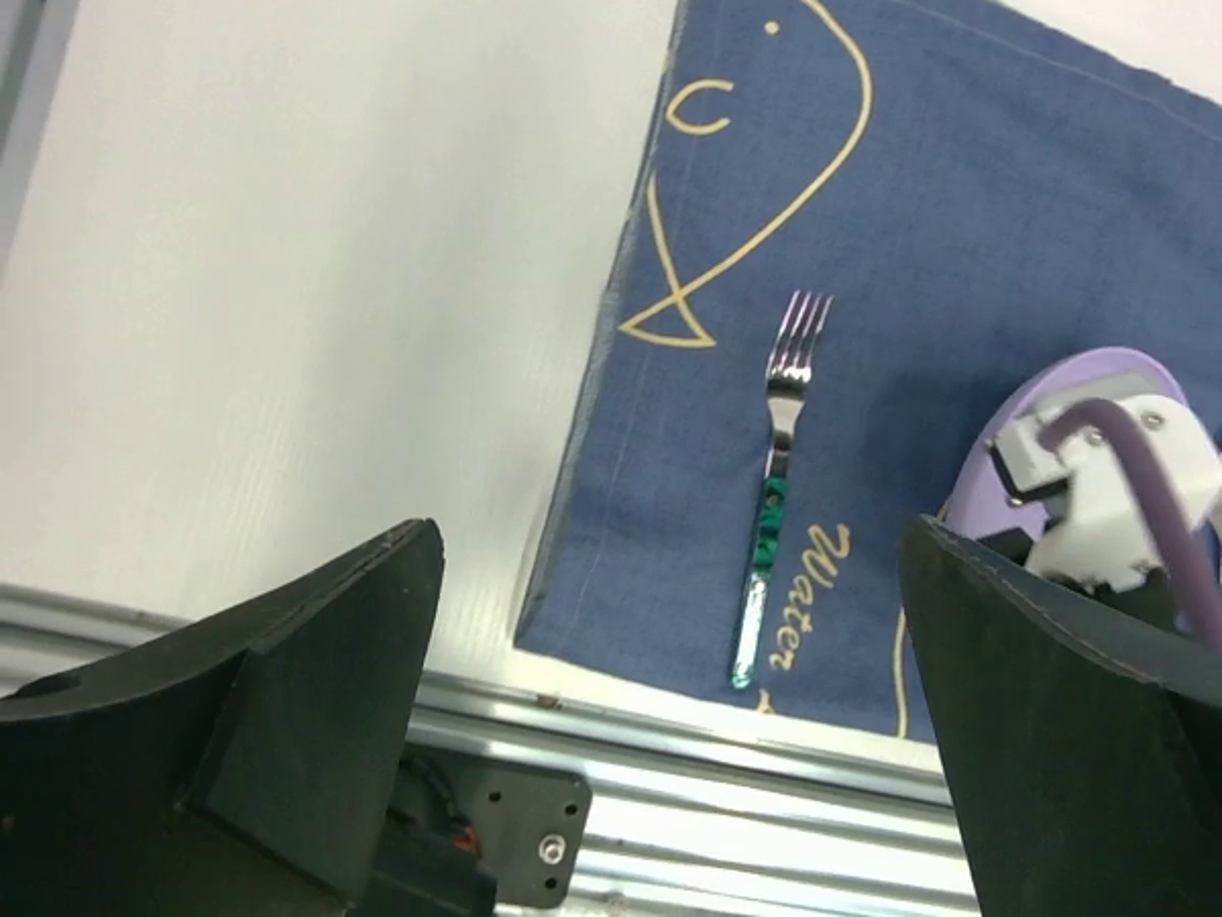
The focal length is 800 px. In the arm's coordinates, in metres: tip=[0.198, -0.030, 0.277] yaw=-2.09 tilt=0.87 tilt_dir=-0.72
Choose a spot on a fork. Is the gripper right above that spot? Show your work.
Fork: at (789, 367)
Where the gripper would land: (553, 455)
Error right in the image ≈ 0.126 m
Error up in the image ≈ 0.046 m
Image right, in the arm's axes = (cos(yaw), sin(yaw)) = (cos(-2.09), sin(-2.09)) = (-0.496, -0.868)
Image up, in the arm's axes = (-sin(yaw), cos(yaw)) = (0.868, -0.496)
Move = error right * image right + error up * image up = 0.126 * (-0.496, -0.868) + 0.046 * (0.868, -0.496) = (-0.023, -0.132) m
Goal = tip + move = (0.198, -0.030) + (-0.023, -0.132) = (0.175, -0.162) m
Distance to move = sqrt((-0.023)^2 + (-0.132)^2) = 0.134 m
Lined up (within 0.02 m)? 0.134 >= 0.02, so no
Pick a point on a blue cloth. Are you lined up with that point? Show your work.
Blue cloth: at (1033, 204)
Where the gripper would land: (553, 455)
Error right in the image ≈ 0.273 m
Error up in the image ≈ 0.141 m
Image right, in the arm's axes = (cos(yaw), sin(yaw)) = (cos(-2.09), sin(-2.09)) = (-0.496, -0.868)
Image up, in the arm's axes = (-sin(yaw), cos(yaw)) = (0.868, -0.496)
Move = error right * image right + error up * image up = 0.273 * (-0.496, -0.868) + 0.141 * (0.868, -0.496) = (-0.013, -0.307) m
Goal = tip + move = (0.198, -0.030) + (-0.013, -0.307) = (0.185, -0.337) m
Distance to move = sqrt((-0.013)^2 + (-0.307)^2) = 0.307 m
Lined up (within 0.02 m)? 0.307 >= 0.02, so no
